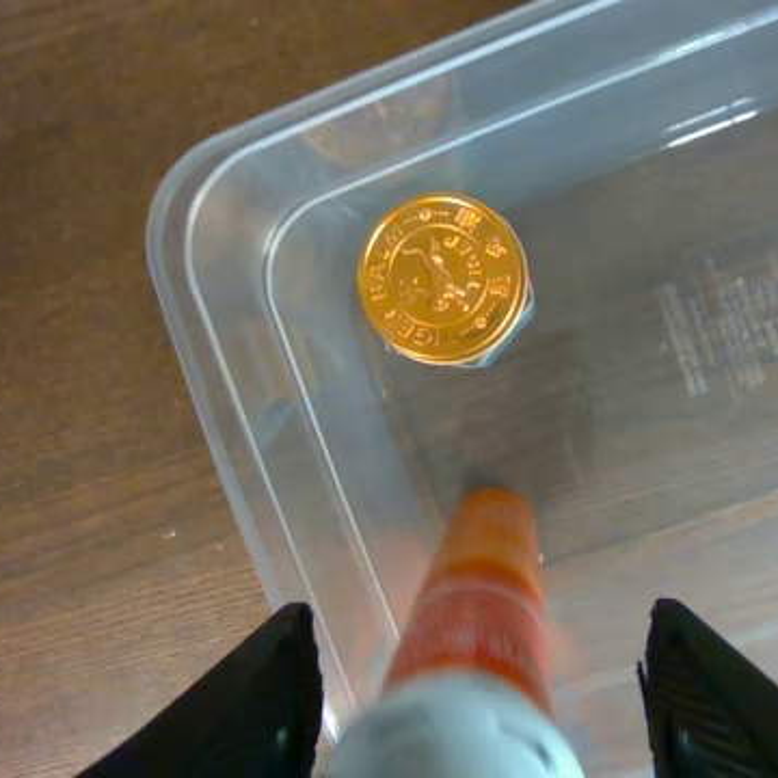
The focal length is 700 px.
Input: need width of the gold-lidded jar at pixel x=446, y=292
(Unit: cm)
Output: 3.9 cm or so.
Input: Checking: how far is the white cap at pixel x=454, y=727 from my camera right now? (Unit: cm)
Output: About 8.0 cm from the camera.
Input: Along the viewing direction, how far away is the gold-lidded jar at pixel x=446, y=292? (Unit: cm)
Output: 16.1 cm, roughly.
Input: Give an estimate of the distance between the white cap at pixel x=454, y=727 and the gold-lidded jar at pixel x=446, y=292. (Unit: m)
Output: My estimate is 0.102 m.
